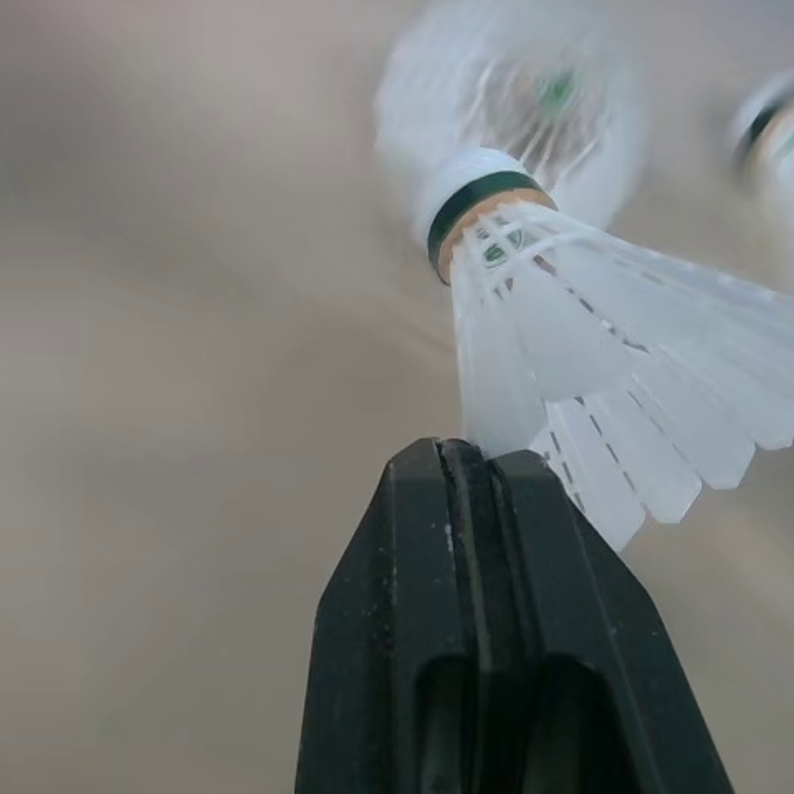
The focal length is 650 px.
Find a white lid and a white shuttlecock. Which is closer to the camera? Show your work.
White lid: at (475, 164), depth ≈ 12.6 cm
White shuttlecock: at (530, 81), depth ≈ 16.9 cm
Comparison: 12.6 < 16.9
Closer: white lid
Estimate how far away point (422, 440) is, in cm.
8.8
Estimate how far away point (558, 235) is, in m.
0.115
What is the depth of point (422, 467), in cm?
7.8
